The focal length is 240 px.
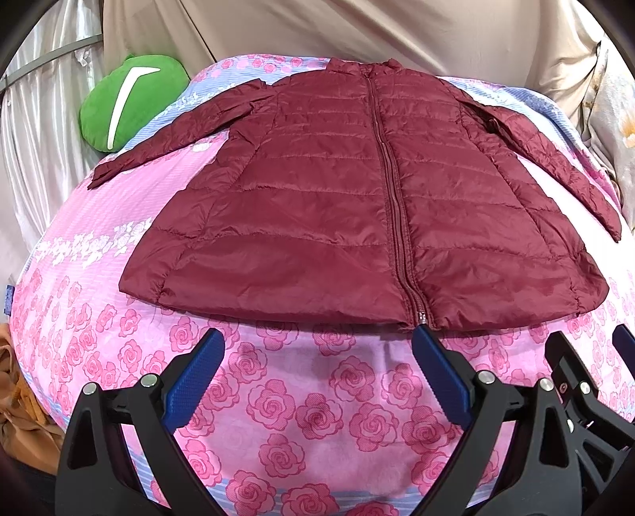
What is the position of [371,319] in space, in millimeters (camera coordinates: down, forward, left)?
(32, 125, -28)

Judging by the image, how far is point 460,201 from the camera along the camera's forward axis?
213 millimetres

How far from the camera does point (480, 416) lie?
0.046 meters

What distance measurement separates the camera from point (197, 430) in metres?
0.125

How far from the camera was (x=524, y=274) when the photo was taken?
5.88 inches

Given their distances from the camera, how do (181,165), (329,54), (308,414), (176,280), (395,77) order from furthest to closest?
(329,54)
(395,77)
(181,165)
(176,280)
(308,414)

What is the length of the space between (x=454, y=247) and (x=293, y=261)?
0.128m

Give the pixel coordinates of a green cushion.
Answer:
[127,103]

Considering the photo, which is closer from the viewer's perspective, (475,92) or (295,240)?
(295,240)

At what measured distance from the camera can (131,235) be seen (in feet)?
0.800

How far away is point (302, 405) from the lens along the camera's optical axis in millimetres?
138

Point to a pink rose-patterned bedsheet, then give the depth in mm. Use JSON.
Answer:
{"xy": [302, 405], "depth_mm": 138}

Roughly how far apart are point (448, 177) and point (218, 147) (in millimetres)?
345

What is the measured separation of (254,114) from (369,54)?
0.406 m

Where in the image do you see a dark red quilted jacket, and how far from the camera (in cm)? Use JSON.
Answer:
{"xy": [337, 199], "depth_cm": 22.1}

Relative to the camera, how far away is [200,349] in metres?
0.088

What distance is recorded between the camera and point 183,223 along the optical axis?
21.6 centimetres

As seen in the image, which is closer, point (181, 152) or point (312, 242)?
point (312, 242)

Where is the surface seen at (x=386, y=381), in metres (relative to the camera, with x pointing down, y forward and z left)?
(0.082, 0.144, -0.045)

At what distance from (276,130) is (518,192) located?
1.172ft
